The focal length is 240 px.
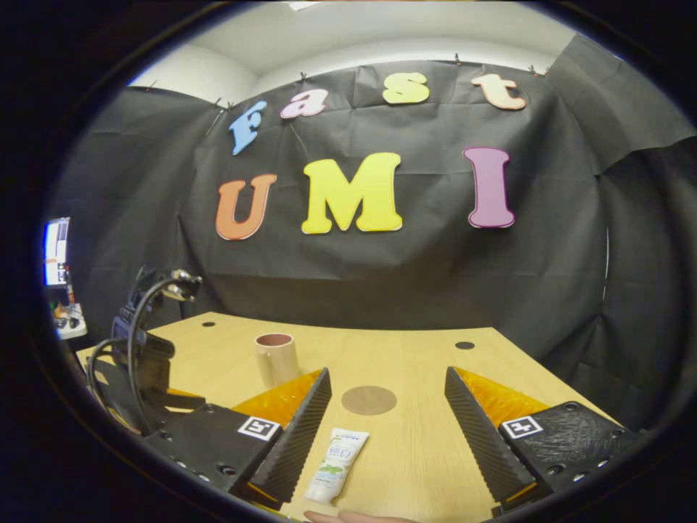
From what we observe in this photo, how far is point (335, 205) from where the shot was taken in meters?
0.816

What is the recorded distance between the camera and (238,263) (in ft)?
2.972

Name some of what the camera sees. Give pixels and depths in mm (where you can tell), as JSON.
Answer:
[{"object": "cup", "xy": [276, 357], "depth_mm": 372}, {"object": "toothpaste", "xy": [335, 464]}, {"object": "coaster", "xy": [369, 400], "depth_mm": 336}]

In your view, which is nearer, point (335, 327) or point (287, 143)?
point (335, 327)

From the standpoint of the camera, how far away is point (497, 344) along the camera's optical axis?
1.617ft

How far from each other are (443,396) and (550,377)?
0.237m

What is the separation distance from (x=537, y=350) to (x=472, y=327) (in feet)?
0.889

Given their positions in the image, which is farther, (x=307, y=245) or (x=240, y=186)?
(x=240, y=186)

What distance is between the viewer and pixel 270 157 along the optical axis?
3.066ft

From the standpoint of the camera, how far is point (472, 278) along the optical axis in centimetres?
64.6

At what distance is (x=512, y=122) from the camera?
1.764 feet

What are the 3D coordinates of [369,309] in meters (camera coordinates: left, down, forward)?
(-0.066, 0.179, 0.759)

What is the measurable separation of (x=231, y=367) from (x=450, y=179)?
0.857m

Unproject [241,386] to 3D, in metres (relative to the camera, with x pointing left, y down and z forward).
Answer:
(0.229, 0.273, 0.367)

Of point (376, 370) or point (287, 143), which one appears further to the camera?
point (287, 143)

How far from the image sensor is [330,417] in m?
0.291

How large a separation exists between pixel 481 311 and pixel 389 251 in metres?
0.376

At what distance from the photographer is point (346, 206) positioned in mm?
802
